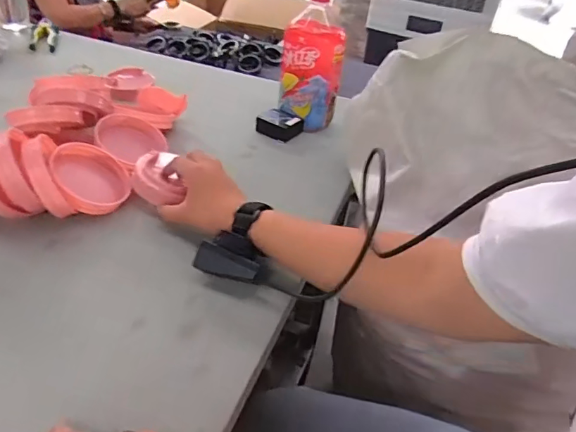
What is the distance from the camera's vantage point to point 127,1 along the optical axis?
4.883 ft

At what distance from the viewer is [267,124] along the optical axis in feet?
2.48

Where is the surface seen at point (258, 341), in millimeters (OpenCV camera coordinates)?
(-29, 118, 447)

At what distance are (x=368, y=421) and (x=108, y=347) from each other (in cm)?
29.8

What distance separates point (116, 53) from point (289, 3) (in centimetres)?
157.8

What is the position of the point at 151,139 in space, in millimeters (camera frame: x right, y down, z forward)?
(-204, -114, 683)

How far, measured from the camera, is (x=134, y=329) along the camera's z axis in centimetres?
42.3

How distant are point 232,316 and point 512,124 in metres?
0.36

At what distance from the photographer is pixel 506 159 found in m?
0.52

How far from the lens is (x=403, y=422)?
539 millimetres

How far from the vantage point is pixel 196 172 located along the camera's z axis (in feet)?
1.71

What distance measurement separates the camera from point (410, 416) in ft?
1.83

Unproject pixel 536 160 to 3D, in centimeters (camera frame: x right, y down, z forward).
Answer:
(26.4, -5.9, 50.6)

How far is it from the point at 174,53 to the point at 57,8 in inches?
15.94

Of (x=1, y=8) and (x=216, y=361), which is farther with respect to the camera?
(x=1, y=8)

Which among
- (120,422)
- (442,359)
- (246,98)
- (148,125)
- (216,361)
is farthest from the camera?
(246,98)

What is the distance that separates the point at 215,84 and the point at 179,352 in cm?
68.9

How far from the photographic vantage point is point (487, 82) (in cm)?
51.3

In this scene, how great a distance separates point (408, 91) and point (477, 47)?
0.290 feet

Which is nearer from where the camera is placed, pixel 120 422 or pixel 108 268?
pixel 120 422

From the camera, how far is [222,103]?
984 mm

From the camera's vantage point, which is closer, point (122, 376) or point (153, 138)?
point (122, 376)

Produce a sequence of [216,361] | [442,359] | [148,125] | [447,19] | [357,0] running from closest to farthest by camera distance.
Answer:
[216,361] < [442,359] < [148,125] < [447,19] < [357,0]
